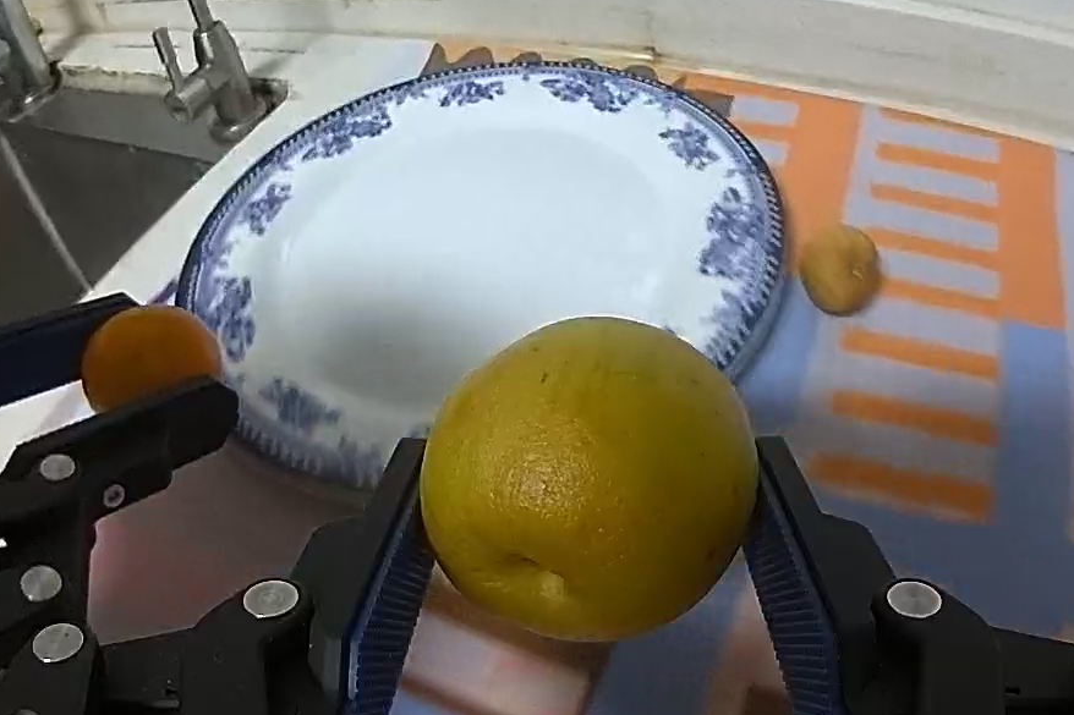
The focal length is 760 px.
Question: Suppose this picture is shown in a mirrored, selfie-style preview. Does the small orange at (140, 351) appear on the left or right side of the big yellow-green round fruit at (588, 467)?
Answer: right

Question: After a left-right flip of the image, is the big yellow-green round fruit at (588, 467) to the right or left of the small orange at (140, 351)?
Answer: left

